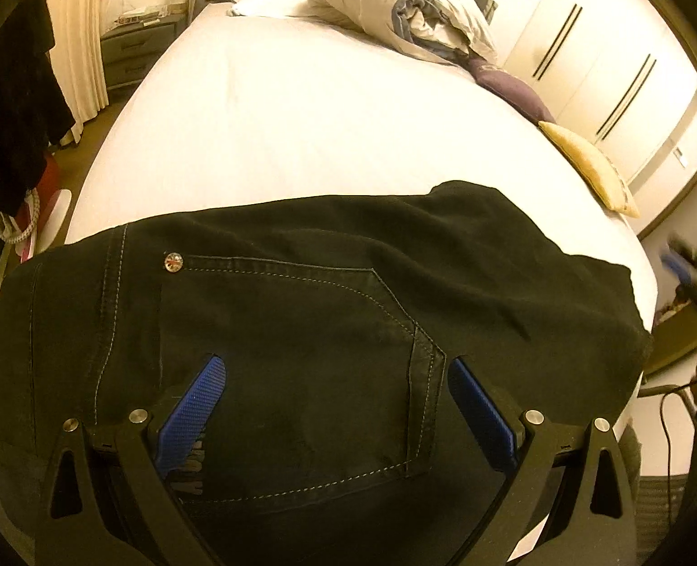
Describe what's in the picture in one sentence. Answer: A gripper with blue finger pads is held over a dark garment spread on a bed with a white sheet, with cushions and white wardrobe doors in the background.
I wonder if the black pants near 298,313 is further away from the camera than point 209,395. Yes or no? Answer: yes
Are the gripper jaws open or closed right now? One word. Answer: Open
Say the depth of point 218,339. Answer: 13.0 cm
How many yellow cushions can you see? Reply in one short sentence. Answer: There is one yellow cushion.
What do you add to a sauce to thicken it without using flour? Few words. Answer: A cornstarch slurry
